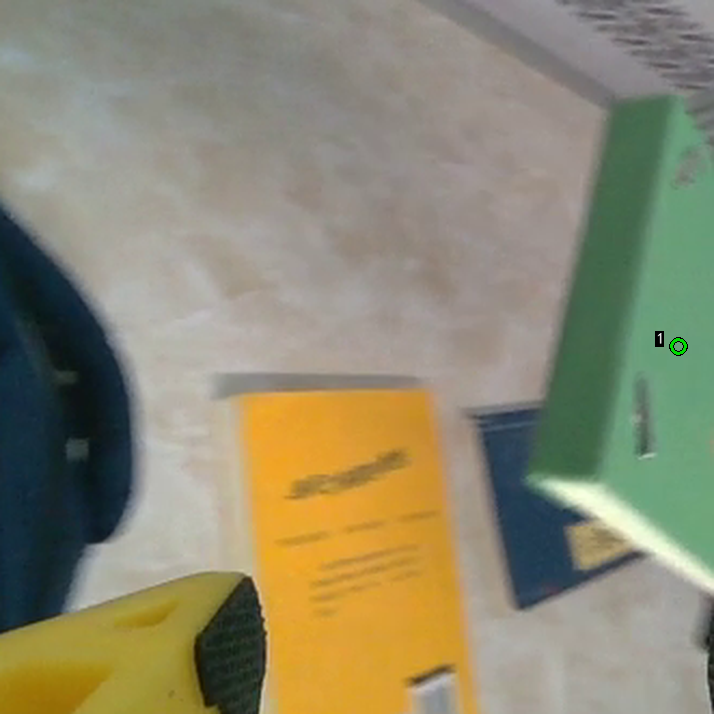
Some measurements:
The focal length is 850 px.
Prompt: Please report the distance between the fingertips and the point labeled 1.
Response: roughly 10.0 cm

